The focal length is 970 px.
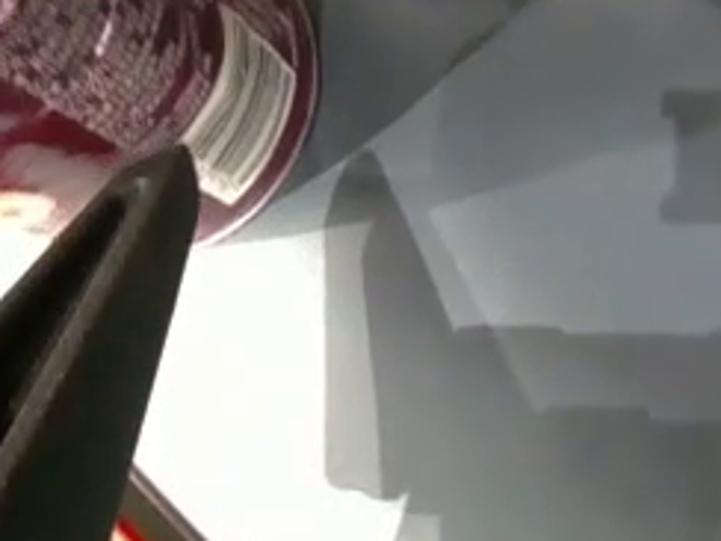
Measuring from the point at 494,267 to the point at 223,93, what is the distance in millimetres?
62

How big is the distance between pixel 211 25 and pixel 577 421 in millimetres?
93

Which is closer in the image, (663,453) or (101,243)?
(101,243)

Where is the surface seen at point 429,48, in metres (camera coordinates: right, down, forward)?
(0.014, -0.043, 0.186)

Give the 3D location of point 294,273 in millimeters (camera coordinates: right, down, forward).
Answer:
(-12, 1, 186)

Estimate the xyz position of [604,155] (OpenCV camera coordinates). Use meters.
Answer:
(0.046, -0.022, 0.178)

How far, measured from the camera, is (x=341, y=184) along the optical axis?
18.6cm

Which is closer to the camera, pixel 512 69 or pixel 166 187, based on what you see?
pixel 166 187

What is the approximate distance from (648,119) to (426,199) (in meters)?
0.045

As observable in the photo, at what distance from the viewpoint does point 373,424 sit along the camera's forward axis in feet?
0.588

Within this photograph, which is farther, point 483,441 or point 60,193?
point 483,441

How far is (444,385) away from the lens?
0.178 metres

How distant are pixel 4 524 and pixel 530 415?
0.111m

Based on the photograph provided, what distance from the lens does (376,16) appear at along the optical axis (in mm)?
189

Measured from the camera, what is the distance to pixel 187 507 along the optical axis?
0.601ft

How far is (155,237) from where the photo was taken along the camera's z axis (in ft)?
0.367

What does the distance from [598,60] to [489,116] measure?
2.4 centimetres

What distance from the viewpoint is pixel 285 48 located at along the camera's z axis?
16.5 cm

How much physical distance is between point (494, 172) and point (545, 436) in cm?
4.9

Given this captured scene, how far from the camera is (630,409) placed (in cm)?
17.1

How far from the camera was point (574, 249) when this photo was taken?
0.579 feet
